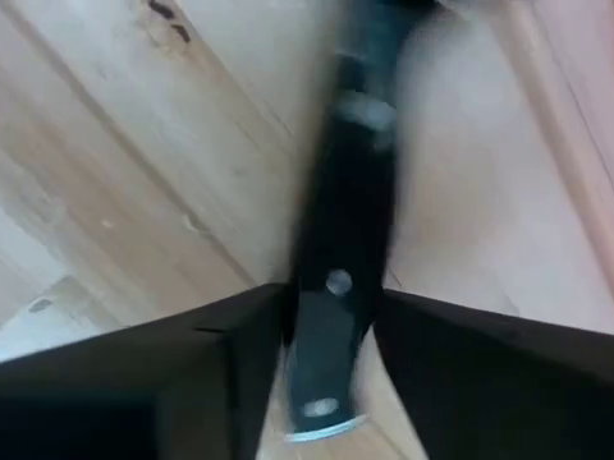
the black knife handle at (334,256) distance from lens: 9 centimeters
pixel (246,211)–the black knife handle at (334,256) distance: 2 centimeters
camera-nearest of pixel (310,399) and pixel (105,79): Pixel (105,79)
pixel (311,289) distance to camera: 10 centimeters
